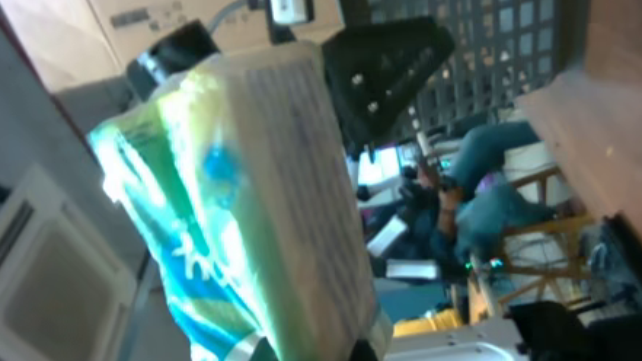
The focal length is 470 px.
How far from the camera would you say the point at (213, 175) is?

I'd estimate 7.8 cm.

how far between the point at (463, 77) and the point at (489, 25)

Around 6.2 cm, point to point.

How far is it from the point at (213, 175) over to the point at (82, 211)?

Around 314.5 cm, point to point.

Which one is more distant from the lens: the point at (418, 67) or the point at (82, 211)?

The point at (82, 211).

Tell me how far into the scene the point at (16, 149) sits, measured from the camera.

Roughly 270.9 cm.

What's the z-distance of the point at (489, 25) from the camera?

51.6 cm, roughly.

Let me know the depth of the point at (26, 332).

Looks like 227.6 cm.

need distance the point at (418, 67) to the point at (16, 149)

300.1 cm or so.

